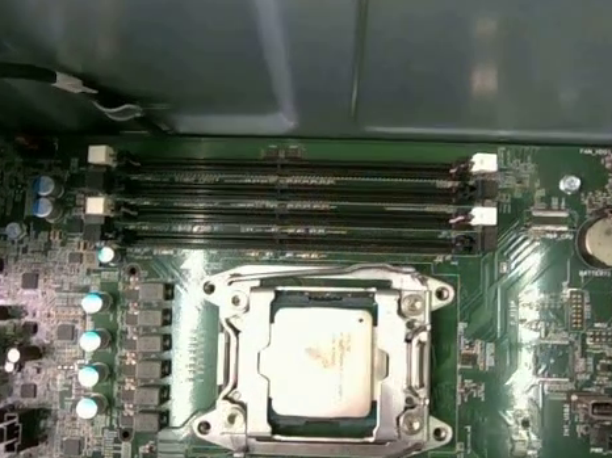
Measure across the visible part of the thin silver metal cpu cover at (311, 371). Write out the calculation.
Real size ≈ 7.6 cm
Endpoints: (311, 457), (313, 267)
Apparent size = √((313 − 311)² + (457 − 267)²) = 190 px
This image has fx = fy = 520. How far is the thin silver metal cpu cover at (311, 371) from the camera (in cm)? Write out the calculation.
Depth = focal length × real size ÷ apparent size = 520 × 7.6 ÷ 190 = 20.8 cm
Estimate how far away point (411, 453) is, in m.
0.21
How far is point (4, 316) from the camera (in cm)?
21.0
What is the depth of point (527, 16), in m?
0.13
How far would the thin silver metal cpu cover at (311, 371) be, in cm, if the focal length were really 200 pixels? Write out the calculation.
Depth = focal length × real size ÷ apparent size = 200 × 7.6 ÷ 190 = 8.0 cm
